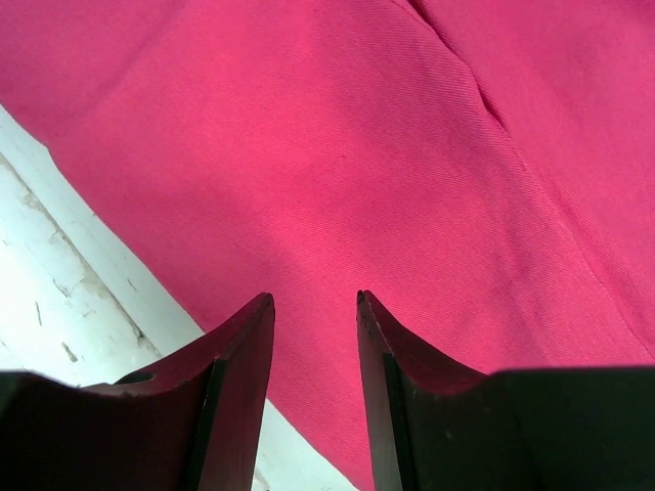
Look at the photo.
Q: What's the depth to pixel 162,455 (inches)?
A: 2.2 in
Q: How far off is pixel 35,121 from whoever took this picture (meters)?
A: 0.286 m
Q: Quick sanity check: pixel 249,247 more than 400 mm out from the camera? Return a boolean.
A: false
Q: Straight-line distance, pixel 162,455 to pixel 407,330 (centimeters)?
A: 6.4 cm
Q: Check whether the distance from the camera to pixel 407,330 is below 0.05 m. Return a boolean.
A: false
